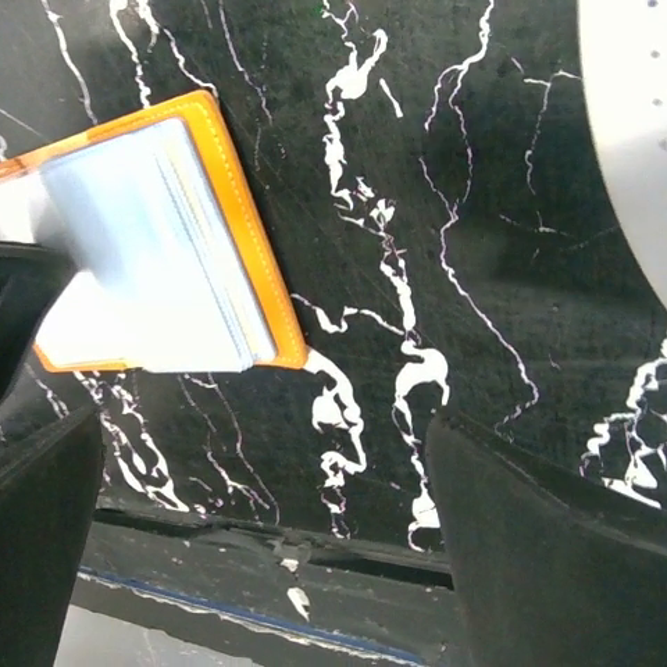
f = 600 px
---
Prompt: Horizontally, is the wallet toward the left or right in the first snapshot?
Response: left

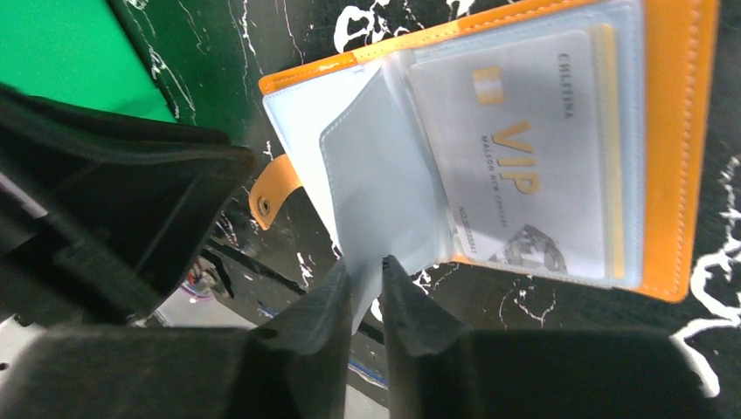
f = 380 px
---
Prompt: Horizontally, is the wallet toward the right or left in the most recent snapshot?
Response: right

